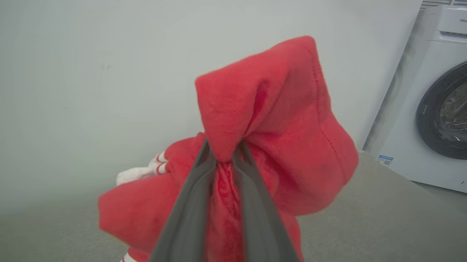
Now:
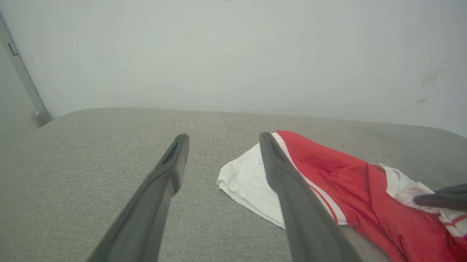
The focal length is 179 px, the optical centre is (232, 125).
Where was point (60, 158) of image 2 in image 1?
out of view
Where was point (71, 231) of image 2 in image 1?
out of view
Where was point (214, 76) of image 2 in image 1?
[123, 141]
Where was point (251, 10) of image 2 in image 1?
[151, 72]
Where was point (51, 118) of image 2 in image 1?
out of view
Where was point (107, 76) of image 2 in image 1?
out of view
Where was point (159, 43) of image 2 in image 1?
[41, 118]
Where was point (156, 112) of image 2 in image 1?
[42, 217]
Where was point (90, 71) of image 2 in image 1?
out of view
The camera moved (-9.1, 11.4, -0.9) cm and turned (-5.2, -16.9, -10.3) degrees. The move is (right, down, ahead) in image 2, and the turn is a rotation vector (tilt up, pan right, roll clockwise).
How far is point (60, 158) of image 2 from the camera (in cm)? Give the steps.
In image 1: out of view, so can't triangulate
Depth ~ 26.9 cm
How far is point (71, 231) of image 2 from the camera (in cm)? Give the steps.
In image 1: out of view, so can't triangulate
Depth ~ 18.0 cm
